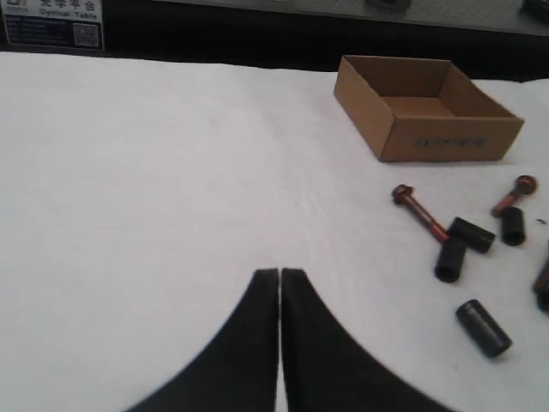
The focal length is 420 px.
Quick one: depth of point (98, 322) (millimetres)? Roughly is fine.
247
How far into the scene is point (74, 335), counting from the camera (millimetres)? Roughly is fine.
238
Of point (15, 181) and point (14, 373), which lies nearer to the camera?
point (14, 373)
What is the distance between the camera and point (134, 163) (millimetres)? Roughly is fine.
369
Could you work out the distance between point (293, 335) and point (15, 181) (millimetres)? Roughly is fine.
321
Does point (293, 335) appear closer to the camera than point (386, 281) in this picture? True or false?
True.
